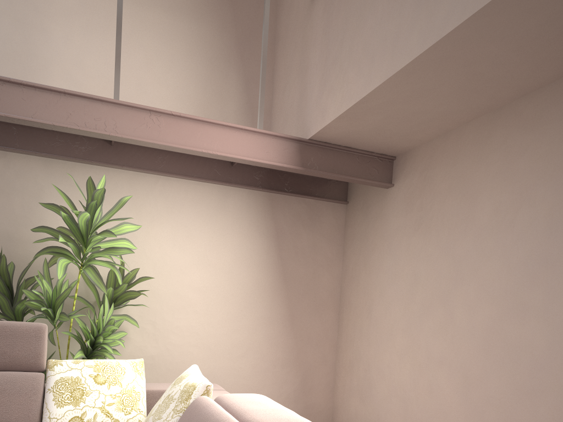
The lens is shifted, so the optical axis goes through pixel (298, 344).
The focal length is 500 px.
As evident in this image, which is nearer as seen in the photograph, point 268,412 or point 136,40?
point 268,412

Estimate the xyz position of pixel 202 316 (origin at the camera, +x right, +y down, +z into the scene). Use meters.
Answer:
(-0.74, -0.22, 3.86)

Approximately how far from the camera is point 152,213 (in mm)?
3662

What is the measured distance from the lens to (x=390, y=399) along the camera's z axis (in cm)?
351

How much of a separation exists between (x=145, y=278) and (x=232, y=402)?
5.61 feet

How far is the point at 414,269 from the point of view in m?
3.30

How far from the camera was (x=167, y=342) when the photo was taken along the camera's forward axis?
3.78 meters

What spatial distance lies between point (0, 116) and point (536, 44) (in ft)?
8.59

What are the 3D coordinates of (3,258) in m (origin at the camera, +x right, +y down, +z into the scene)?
(-1.74, -0.51, 2.95)

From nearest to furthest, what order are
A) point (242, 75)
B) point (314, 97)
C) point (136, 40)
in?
point (314, 97) → point (136, 40) → point (242, 75)

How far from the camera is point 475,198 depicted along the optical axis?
2.79 metres

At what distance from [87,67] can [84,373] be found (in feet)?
7.58

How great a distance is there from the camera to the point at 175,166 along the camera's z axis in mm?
3682

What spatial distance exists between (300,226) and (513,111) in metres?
1.91

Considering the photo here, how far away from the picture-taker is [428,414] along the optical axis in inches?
123

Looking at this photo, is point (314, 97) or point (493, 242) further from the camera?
point (314, 97)

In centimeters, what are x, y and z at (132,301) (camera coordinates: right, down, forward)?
(-122, -31, 366)

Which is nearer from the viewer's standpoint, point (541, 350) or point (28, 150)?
point (541, 350)

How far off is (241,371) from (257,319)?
0.44 m

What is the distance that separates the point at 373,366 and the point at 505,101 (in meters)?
1.91

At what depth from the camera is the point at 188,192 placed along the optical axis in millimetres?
3749

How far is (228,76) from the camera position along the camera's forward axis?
3.88 metres

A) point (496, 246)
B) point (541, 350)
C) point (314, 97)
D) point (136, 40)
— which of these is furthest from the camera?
point (136, 40)
